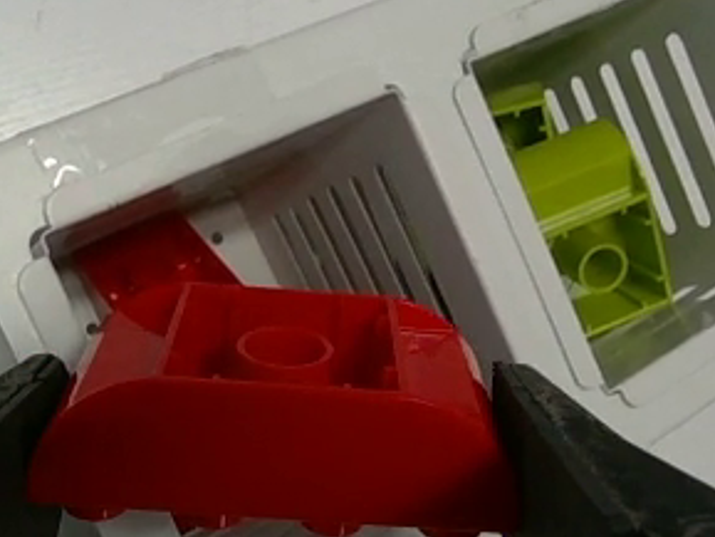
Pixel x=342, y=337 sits 14.9 cm from the camera.
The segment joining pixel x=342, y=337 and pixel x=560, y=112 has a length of 16.5 cm.
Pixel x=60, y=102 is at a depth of 28.8 cm.
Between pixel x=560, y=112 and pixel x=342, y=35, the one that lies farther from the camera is pixel x=560, y=112.
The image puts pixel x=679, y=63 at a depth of 24.8 cm.
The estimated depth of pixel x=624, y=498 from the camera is 9.1 cm.
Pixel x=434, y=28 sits 19.3 cm from the camera.
